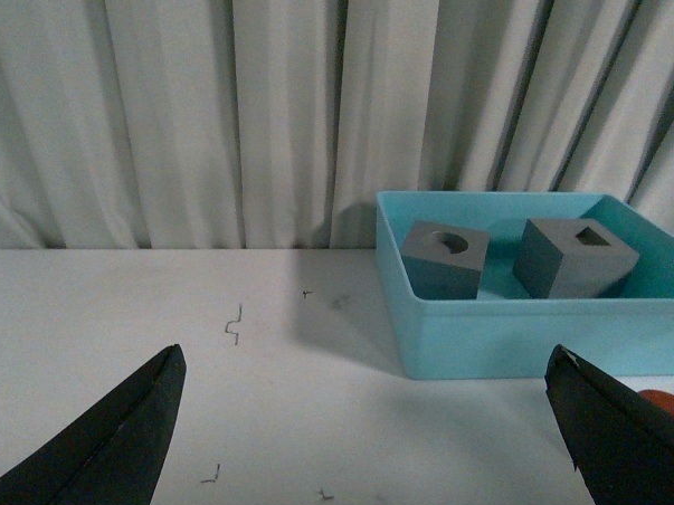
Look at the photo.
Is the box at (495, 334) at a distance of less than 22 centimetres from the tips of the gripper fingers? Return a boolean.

false

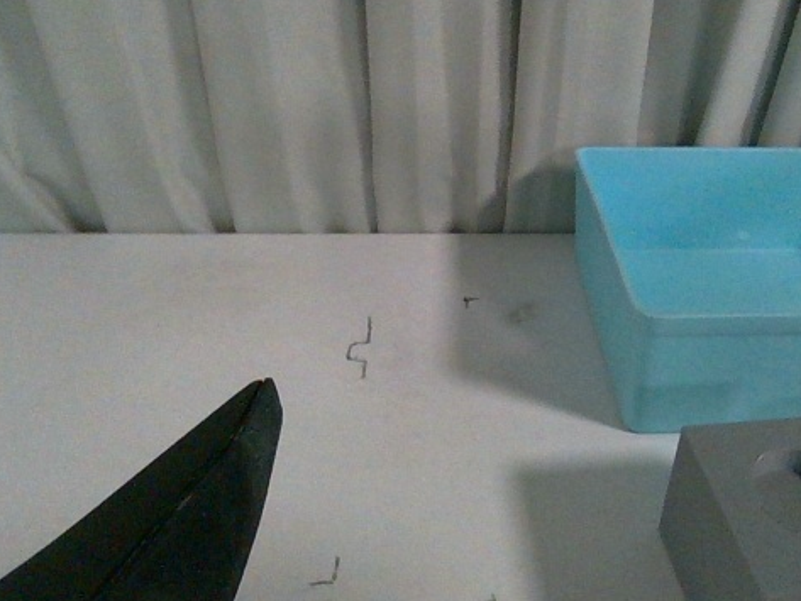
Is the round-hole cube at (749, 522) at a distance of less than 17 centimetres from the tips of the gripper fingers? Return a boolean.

false

